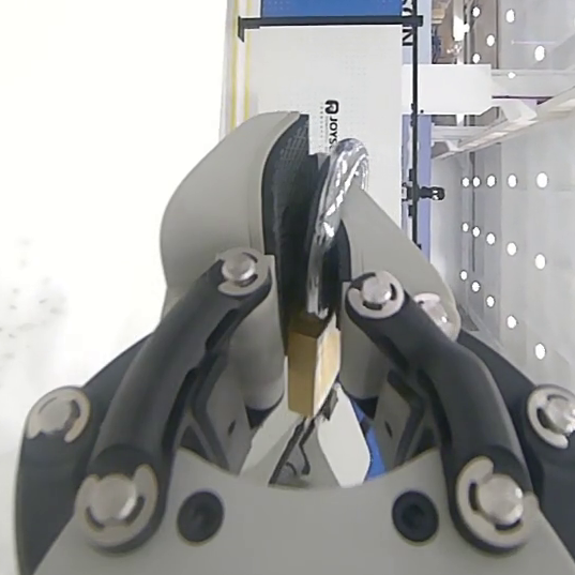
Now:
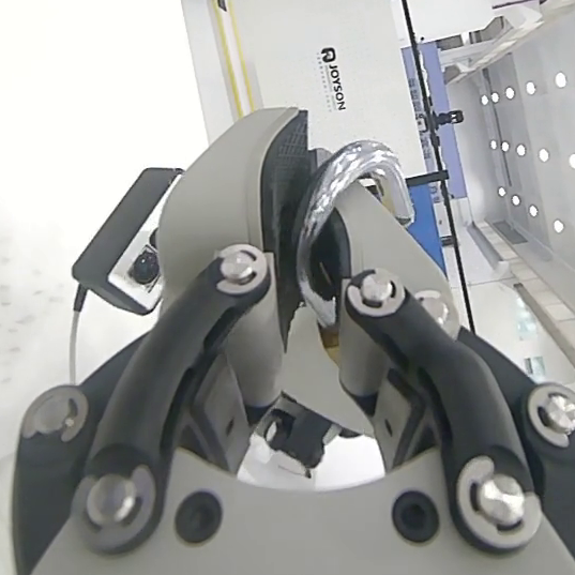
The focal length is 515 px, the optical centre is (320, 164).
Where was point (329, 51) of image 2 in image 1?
[332, 104]
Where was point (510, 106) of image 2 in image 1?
[488, 194]
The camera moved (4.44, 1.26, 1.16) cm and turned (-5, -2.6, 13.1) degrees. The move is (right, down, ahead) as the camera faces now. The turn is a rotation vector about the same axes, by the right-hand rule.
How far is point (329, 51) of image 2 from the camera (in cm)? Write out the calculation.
In image 1: (332, 104)
Lens distortion: small
With the camera's turn undone = (332, 104) rotated by (5, 2.6, -13.1) degrees = (336, 54)
Parallax in x = 336 - 329 = 7 px, too small to triangulate
Depth by eye: about 317.4 cm
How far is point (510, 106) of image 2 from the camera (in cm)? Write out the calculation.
In image 1: (488, 194)
Lens distortion: small
With the camera's turn undone = (488, 194) rotated by (5, 2.6, -13.1) degrees = (512, 107)
Parallax in x = 512 - 510 = 2 px, too small to triangulate
Depth by eye: about 703.4 cm
